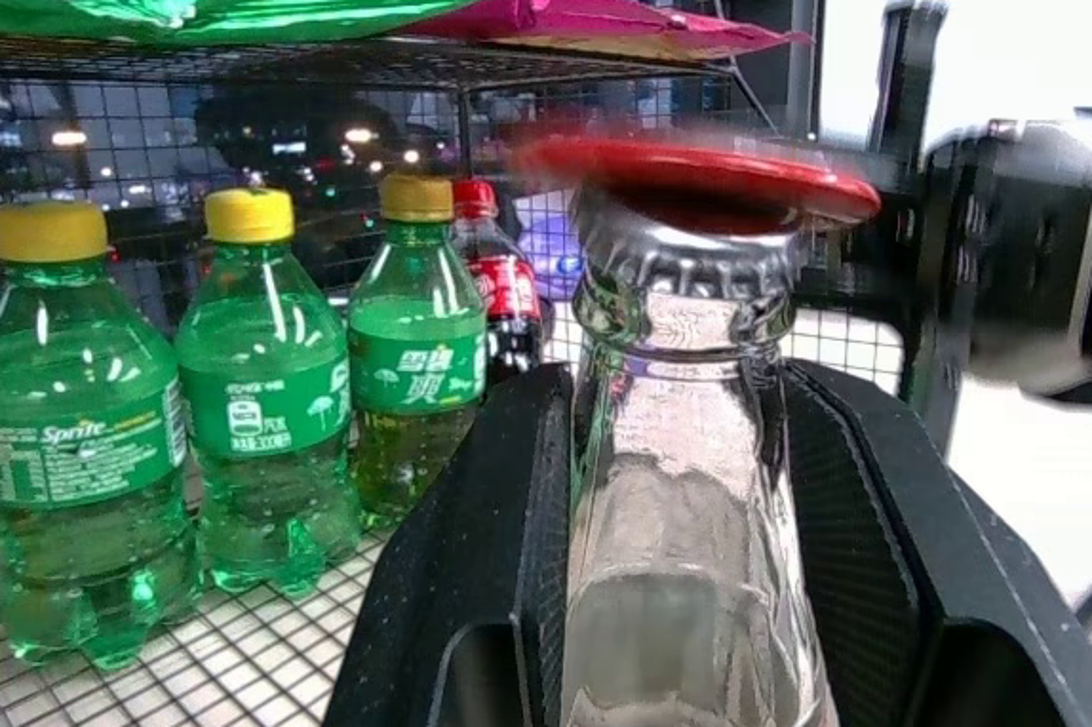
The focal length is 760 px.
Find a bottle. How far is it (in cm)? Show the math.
Pixel: (96, 524)
Endpoints: (100, 214), (100, 665)
Apparent size = 665 − 214 = 451 px
Physical size ≈ 15.9 cm
Distance = focal length × physical size ÷ apparent size = 760 × 15.9 ÷ 451 = 26.8 cm
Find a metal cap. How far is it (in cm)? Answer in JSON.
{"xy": [653, 255], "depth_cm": 8.5}
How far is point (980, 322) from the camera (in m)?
0.164
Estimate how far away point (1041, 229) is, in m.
0.153
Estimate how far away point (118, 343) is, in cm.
25.1
